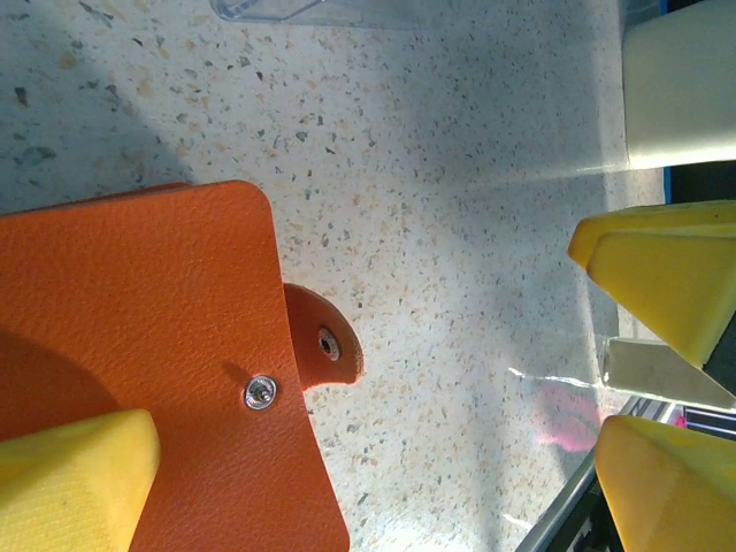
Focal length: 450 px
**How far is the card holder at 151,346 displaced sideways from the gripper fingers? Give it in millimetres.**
46 millimetres to the left

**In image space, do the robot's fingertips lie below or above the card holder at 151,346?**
below

